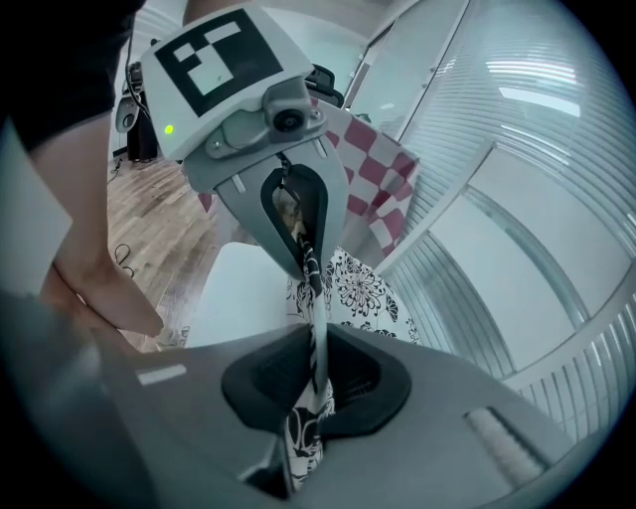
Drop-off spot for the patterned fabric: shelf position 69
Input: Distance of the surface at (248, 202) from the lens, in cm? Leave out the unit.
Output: 10.4
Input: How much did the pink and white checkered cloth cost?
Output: I can't tell what the checkered cloth cost from a photo.
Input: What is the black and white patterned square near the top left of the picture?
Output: It's a printed square marker, like the kind cameras use for tracking, on a white device.
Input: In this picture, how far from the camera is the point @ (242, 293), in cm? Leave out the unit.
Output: 23.6
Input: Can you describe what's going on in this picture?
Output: A fisheye view shows grey gripper parts around a strip of black and white patterned fabric, with another device carrying a square marker, a person's bare limbs on the left, a wooden floor and a checkered cloth behind.
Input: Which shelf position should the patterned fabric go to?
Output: The patterned fabric should go to shelf position 69.
